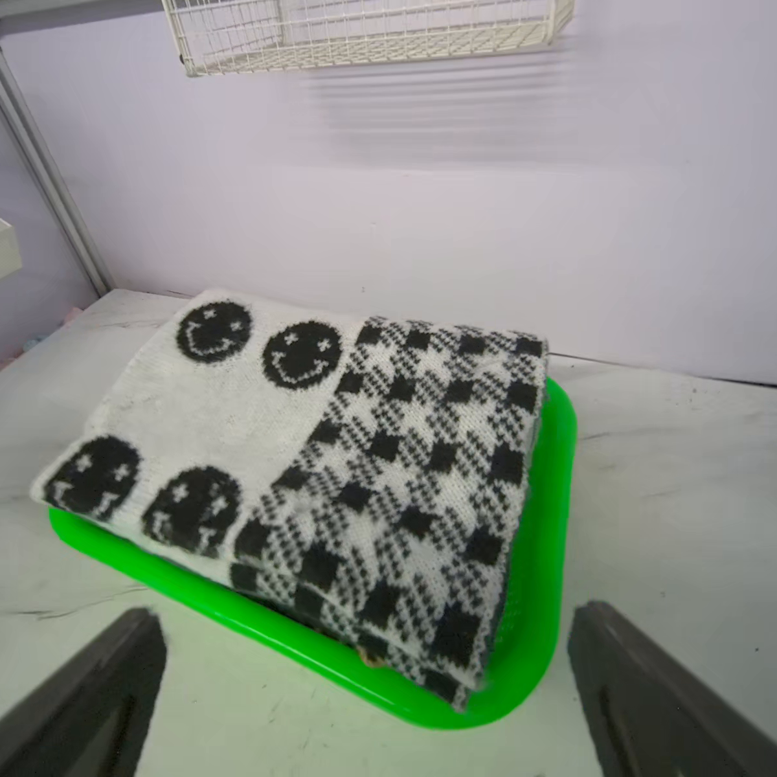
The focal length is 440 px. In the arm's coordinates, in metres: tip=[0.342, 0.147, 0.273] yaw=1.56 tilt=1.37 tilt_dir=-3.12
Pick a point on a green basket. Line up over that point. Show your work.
Green basket: at (528, 632)
Where the gripper would land: below the picture
Gap right in the picture ≈ 0.070 m
Gap up in the picture ≈ 0.067 m
Picture right, in the arm's axes = (cos(yaw), sin(yaw)) = (cos(1.56), sin(1.56)) = (0.011, 1.000)
Picture up, in the arm's axes = (-sin(yaw), cos(yaw)) = (-1.000, 0.011)
Move = gap right × picture right + gap up × picture up = 0.070 × (0.011, 1.000) + 0.067 × (-1.000, 0.011) = (-0.066, 0.071) m
New position = tip + move = (0.342, 0.147) + (-0.066, 0.071) = (0.276, 0.218) m
Distance to move = √((-0.066)² + 0.071²) = 0.097 m
Already lined up (within 0.02 m)? 0.097 ≥ 0.02, so no
